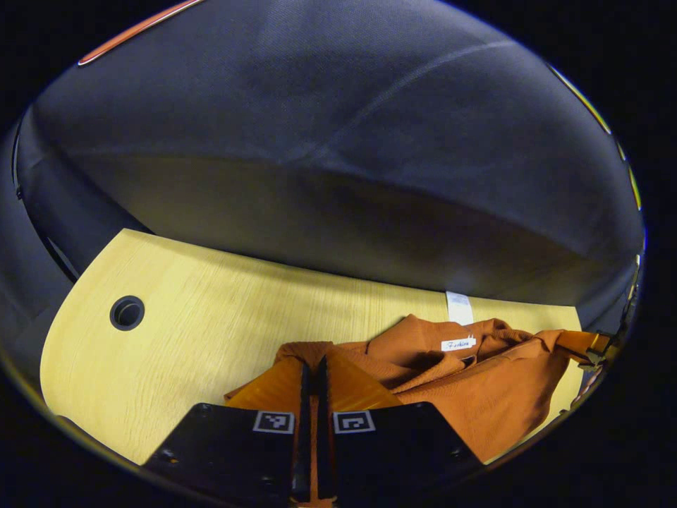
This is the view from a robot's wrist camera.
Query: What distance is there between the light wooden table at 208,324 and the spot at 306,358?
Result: 124 mm
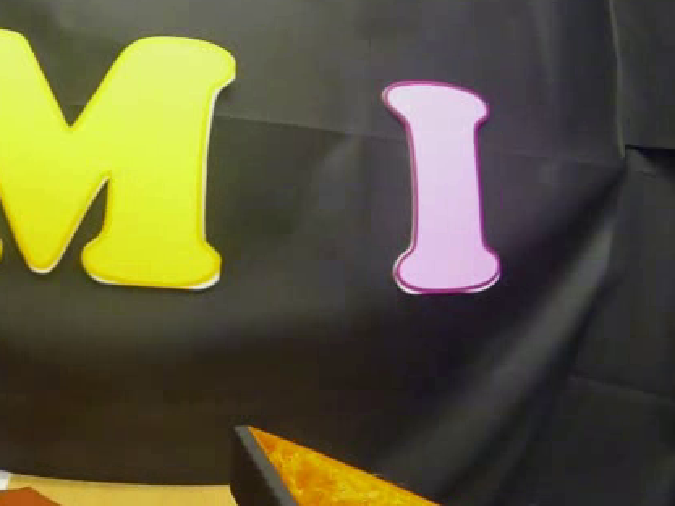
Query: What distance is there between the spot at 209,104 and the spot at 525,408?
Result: 753 mm
